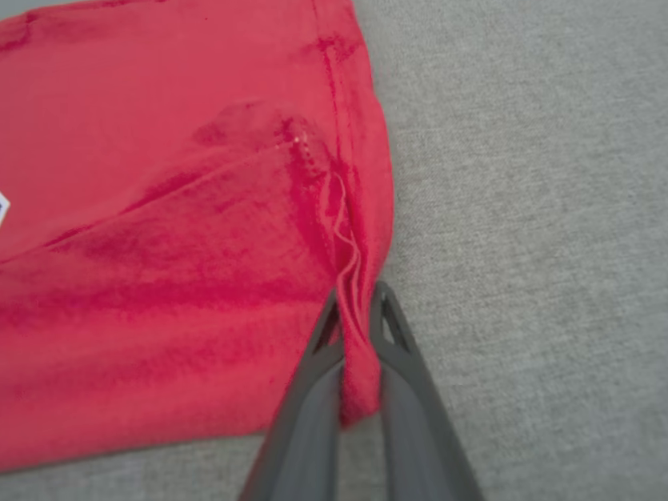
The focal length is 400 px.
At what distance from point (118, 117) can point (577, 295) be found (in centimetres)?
17.5

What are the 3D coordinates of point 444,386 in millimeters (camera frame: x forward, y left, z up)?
(98, -28, -35)

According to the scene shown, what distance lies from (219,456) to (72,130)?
0.455 feet

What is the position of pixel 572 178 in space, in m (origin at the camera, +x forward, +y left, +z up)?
(0.126, -0.078, 0.024)

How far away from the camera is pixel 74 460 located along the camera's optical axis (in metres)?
0.10

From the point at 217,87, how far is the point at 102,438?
13.0 centimetres

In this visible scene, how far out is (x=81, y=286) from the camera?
4.54 inches

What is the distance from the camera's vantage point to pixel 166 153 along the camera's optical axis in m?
0.14

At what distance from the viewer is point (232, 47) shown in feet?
0.58

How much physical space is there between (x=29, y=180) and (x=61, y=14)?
11.3 cm

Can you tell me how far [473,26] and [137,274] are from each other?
0.570 ft

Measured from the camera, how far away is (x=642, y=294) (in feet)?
0.34

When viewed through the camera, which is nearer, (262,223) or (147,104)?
(262,223)

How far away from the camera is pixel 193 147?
0.13m

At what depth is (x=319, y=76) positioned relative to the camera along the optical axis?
0.509 ft

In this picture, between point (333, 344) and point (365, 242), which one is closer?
point (333, 344)

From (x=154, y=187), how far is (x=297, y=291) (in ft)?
0.19

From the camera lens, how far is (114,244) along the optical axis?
0.12 metres

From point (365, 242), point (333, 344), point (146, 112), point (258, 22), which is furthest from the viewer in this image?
point (258, 22)

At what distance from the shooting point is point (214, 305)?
0.11 metres

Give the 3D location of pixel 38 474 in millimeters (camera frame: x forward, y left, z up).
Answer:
(100, 77, -58)

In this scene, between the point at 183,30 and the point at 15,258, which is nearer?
the point at 15,258

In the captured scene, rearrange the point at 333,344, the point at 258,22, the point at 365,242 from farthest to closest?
the point at 258,22 → the point at 365,242 → the point at 333,344
